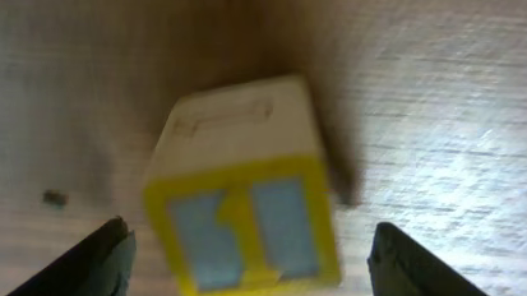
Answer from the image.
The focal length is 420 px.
[request] What planar nudge makes the fingers point straight at the yellow-faced cube @ (236, 188)? A rough figure will do.
[reply] 0 centimeters left; 3 centimeters up
